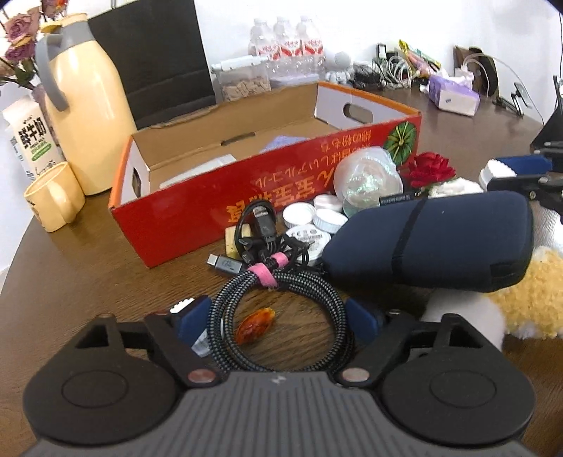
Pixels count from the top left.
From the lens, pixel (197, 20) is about 36.4 cm away.
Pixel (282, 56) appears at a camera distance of 54.0 cm.
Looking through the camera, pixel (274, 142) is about 36.4 cm away.
